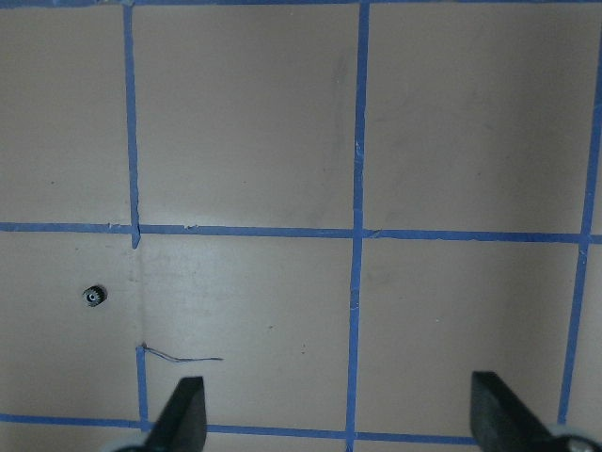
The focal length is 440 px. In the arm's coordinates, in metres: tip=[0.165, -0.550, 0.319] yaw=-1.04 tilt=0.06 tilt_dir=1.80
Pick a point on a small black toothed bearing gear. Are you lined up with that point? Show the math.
Small black toothed bearing gear: at (95, 294)
Spot straight below the gripper: (330, 250)
Error right in the picture ≈ -0.267 m
Error up in the picture ≈ -0.045 m
Picture right, in the arm's axes = (cos(yaw), sin(yaw)) = (cos(-1.04), sin(-1.04)) = (0.506, -0.862)
Picture up, in the arm's axes = (-sin(yaw), cos(yaw)) = (0.862, 0.506)
Move = error right * picture right + error up * picture up = -0.267 * (0.506, -0.862) + (-0.045) * (0.862, 0.506) = (-0.174, 0.207) m
New position = tip + move = (0.165, -0.550) + (-0.174, 0.207) = (-0.009, -0.343) m
Length of the move = sqrt((-0.174)^2 + 0.207^2) = 0.270 m
Lined up (within 0.02 m)? 0.270 >= 0.02, so no
